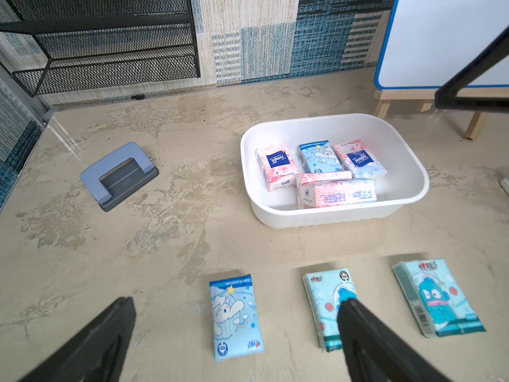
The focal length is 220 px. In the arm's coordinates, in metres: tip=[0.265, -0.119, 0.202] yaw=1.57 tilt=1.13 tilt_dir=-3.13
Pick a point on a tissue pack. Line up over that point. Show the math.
Tissue pack: at (444, 315)
Spot straight below the gripper: (241, 340)
Gap right in the picture ~ 0.213 m
Gap up in the picture ~ 0.019 m
Picture right, in the arm's axes = (cos(yaw), sin(yaw)) = (cos(1.57), sin(1.57)) = (0.001, 1.000)
Picture up, in the arm's axes = (-sin(yaw), cos(yaw)) = (-1.000, 0.001)
Move = gap right * picture right + gap up * picture up = 0.213 * (0.001, 1.000) + 0.019 * (-1.000, 0.001) = (-0.019, 0.213) m
Goal = tip + move = (0.265, -0.119) + (-0.019, 0.213) = (0.246, 0.094) m
Distance to move = sqrt((-0.019)**2 + 0.213**2) = 0.214 m
Lined up to begin with (within 0.02 m)? 0.214 >= 0.02, so no
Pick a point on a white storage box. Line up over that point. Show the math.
White storage box: at (402, 187)
Spot straight below the gripper: (241, 340)
Gap right in the picture ~ 0.239 m
Gap up in the picture ~ 0.174 m
Picture right, in the arm's axes = (cos(yaw), sin(yaw)) = (cos(1.57), sin(1.57)) = (0.001, 1.000)
Picture up, in the arm's axes = (-sin(yaw), cos(yaw)) = (-1.000, 0.001)
Move = gap right * picture right + gap up * picture up = 0.239 * (0.001, 1.000) + 0.174 * (-1.000, 0.001) = (-0.174, 0.239) m
Goal = tip + move = (0.265, -0.119) + (-0.174, 0.239) = (0.091, 0.120) m
Distance to move = sqrt((-0.174)**2 + 0.239**2) = 0.296 m
Lined up to begin with (within 0.02 m)? 0.296 >= 0.02, so no
